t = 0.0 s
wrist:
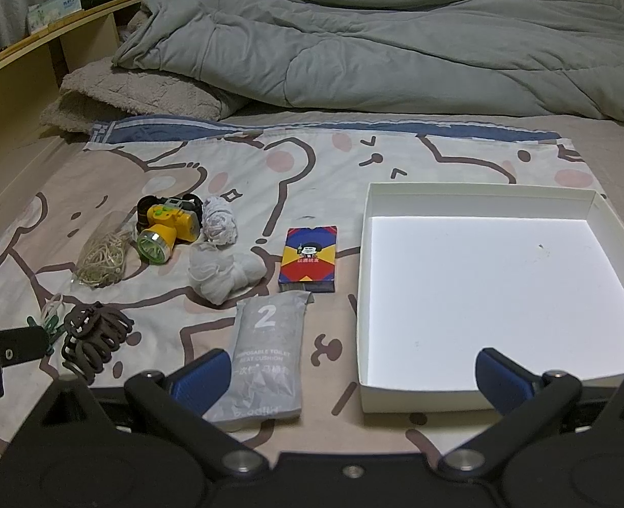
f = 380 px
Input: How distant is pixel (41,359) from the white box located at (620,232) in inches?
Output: I get 28.1 inches.
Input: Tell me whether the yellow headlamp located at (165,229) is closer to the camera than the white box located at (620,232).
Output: No
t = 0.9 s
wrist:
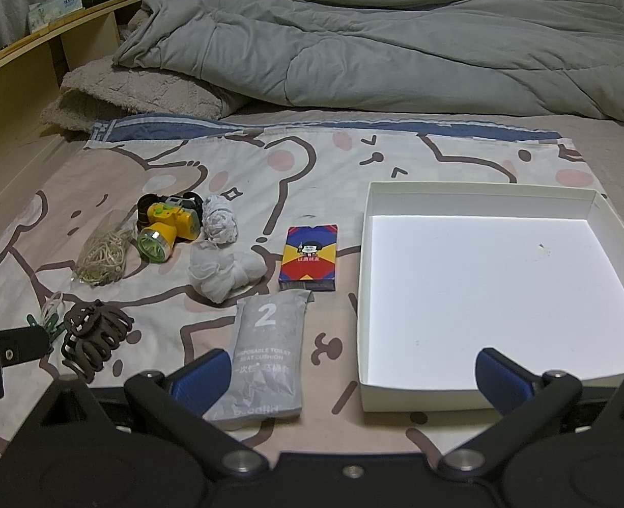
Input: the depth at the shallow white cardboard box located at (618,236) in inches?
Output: It's 13.8 inches away.
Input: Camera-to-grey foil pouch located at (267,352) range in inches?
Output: Its depth is about 12.6 inches.
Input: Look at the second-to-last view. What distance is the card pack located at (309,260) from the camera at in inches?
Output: It's roughly 16.4 inches from the lens.
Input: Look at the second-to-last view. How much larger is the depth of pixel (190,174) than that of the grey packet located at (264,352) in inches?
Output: Close to 11.5 inches.
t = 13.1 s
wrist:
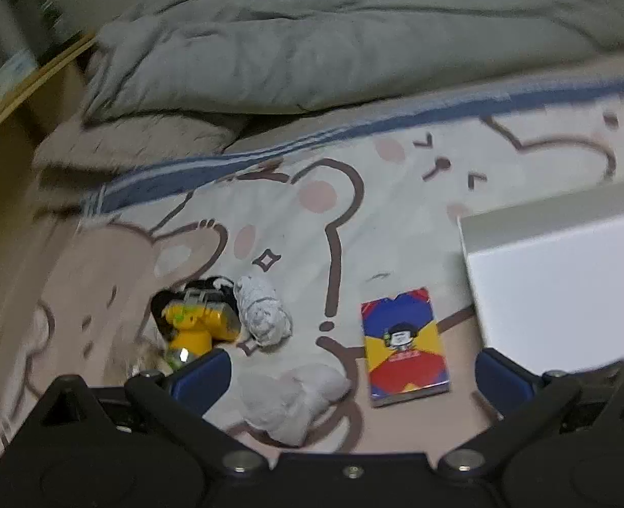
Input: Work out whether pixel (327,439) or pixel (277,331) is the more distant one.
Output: The farther one is pixel (277,331).
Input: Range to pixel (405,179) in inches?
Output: Roughly 16.1 inches from the viewpoint.
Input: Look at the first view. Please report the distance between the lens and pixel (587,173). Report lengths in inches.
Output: Roughly 18.5 inches.
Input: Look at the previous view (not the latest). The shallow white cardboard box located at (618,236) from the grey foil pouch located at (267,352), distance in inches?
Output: That's roughly 16.7 inches.
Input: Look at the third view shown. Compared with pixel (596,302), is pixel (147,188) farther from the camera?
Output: Yes
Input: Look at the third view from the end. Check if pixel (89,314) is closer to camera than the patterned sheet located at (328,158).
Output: Yes
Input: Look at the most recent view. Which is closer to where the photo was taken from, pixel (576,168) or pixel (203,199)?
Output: Pixel (576,168) is in front.
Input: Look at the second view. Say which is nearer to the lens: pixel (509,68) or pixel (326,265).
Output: Pixel (326,265), it seems.
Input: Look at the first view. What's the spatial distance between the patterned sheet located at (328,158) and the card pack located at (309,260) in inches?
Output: The distance is about 8.6 inches.
